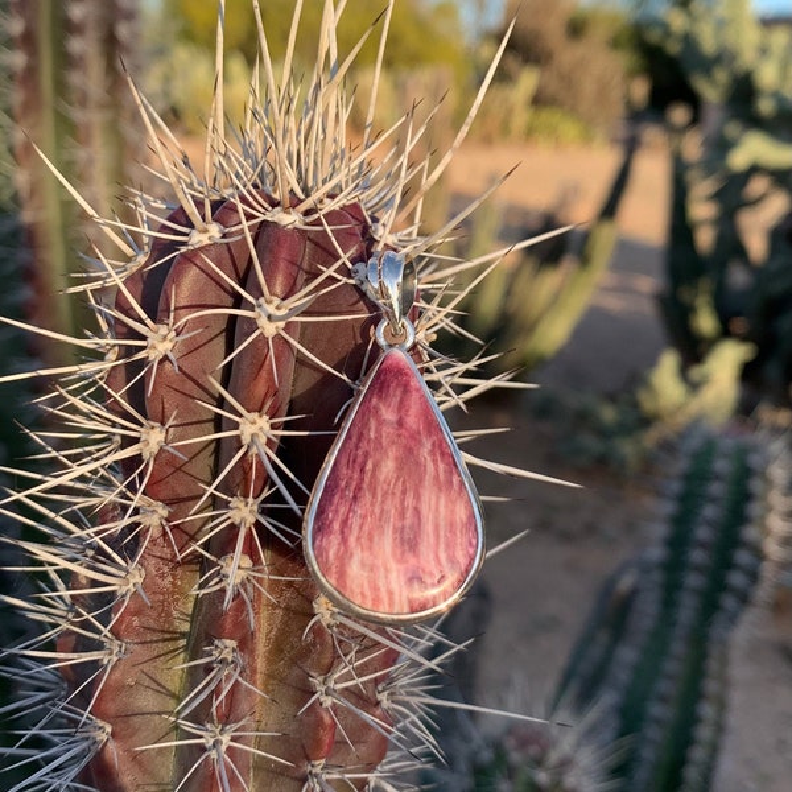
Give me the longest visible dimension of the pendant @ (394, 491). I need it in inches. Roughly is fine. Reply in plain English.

At full length, the pendant @ (394, 491) measures close to 2in.

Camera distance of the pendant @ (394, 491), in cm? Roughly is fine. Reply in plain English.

The camera sees the pendant @ (394, 491) at a depth of 19cm.

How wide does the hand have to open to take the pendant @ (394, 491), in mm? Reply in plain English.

Edge to edge, the pendant @ (394, 491) spans 24mm.

